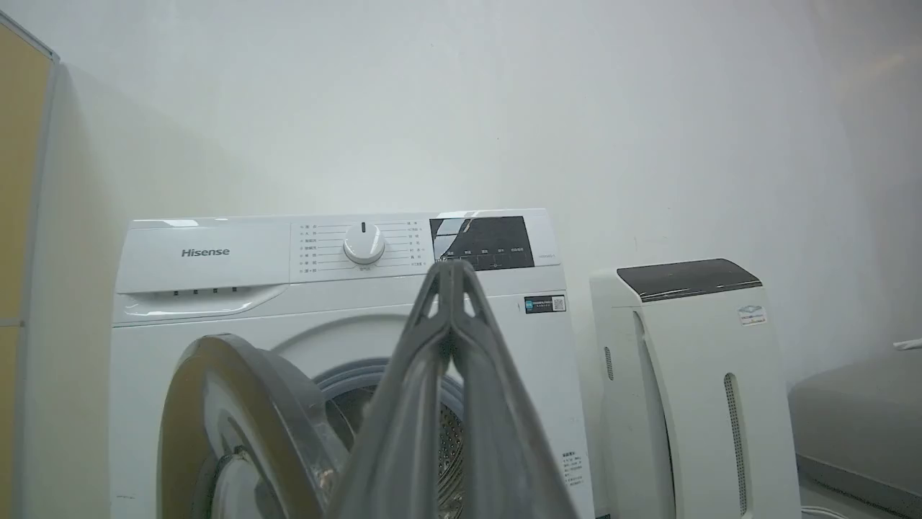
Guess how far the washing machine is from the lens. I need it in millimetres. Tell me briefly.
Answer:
The camera is 437 millimetres from the washing machine.
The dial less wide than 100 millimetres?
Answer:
Yes.
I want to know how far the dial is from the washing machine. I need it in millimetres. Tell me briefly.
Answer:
It's about 193 millimetres.
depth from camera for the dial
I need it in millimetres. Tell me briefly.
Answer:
About 472 millimetres from the camera.
